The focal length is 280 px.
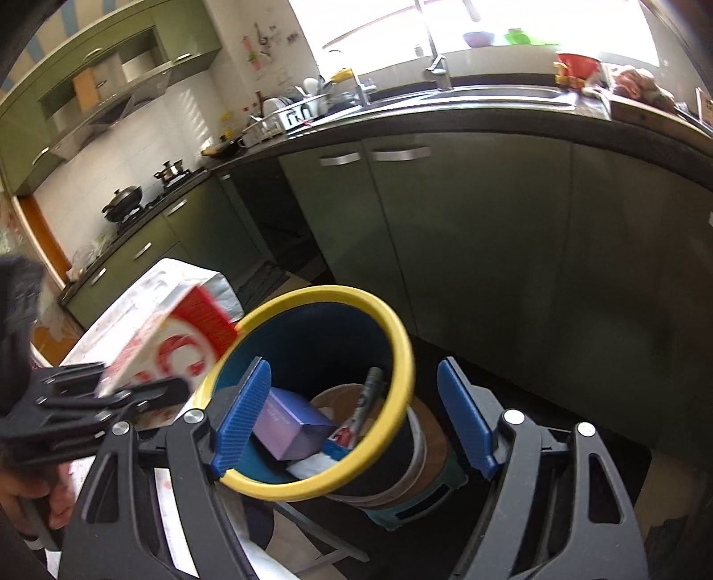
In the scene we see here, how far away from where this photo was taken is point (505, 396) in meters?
0.69

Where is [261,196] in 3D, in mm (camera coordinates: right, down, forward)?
(-397, -417, 1093)

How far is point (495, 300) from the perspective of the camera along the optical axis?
535 mm

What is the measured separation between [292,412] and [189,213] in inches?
60.84

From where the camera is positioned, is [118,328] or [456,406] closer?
[456,406]

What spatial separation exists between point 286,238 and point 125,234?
1.00m

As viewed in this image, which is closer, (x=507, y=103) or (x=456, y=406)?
(x=456, y=406)

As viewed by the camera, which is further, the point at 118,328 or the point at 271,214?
the point at 271,214

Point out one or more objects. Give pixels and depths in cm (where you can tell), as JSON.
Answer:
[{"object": "carton", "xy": [178, 339], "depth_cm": 14.2}, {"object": "brown paper cup", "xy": [339, 398], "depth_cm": 35.4}, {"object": "rolled wrapper", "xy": [368, 391], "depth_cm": 31.5}, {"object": "sink", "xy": [481, 92]}, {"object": "small teal stool", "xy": [427, 495]}, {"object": "purple box", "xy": [290, 422], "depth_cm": 26.3}]

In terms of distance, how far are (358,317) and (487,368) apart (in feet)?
2.05

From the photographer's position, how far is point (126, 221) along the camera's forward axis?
1.29 m

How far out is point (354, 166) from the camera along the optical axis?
22.68 inches

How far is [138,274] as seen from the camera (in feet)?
4.12

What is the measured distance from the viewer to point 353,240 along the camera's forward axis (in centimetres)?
80.5

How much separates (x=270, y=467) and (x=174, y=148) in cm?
217.8

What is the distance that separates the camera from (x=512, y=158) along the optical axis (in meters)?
0.31

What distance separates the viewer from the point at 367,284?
0.94 m

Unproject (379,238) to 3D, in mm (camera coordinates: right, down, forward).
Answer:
(68, -141, 704)
